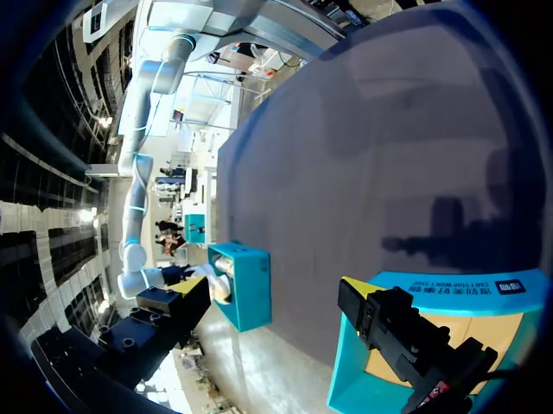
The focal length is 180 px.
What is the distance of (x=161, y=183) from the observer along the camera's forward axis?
4612 millimetres

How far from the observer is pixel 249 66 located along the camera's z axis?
7.826 ft

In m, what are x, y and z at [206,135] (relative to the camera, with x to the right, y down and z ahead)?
(-1.587, -1.747, 3.757)

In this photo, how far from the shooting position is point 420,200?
24.9 cm

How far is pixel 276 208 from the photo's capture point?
617mm

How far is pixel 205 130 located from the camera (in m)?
3.755

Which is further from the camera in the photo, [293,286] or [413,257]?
[293,286]

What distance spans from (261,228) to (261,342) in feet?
8.244

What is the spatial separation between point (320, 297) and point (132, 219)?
73.1 cm

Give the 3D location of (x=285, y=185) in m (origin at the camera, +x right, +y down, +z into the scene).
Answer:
(0.034, -0.081, 0.577)

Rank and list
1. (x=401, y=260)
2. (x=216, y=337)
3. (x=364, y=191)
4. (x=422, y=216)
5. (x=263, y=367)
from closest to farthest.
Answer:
(x=422, y=216) < (x=401, y=260) < (x=364, y=191) < (x=263, y=367) < (x=216, y=337)

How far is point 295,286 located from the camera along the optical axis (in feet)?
1.719

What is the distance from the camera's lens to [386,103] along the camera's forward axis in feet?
0.933

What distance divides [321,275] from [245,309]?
0.316 meters

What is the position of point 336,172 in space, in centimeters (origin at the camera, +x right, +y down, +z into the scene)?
(14.7, -9.4, 41.2)

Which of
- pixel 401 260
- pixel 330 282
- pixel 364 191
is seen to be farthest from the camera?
pixel 330 282

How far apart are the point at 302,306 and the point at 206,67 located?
416.9 cm

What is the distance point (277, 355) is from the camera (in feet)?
6.301

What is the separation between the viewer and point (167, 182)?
466.6cm

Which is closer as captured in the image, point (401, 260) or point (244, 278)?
point (401, 260)

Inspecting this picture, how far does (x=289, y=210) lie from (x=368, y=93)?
1.307 feet

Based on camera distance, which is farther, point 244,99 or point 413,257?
point 244,99

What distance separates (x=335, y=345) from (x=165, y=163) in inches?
277.29
